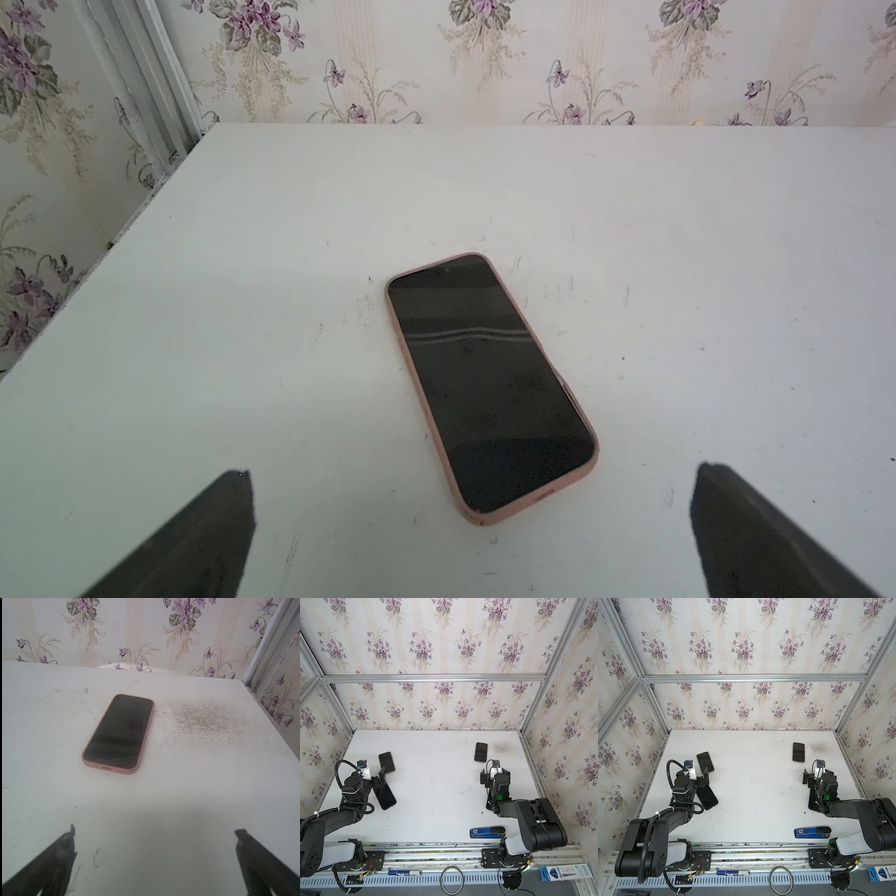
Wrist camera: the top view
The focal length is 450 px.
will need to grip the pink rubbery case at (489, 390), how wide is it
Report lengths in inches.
2.8
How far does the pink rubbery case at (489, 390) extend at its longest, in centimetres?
14.7
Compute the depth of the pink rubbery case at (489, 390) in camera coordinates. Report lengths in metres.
0.241
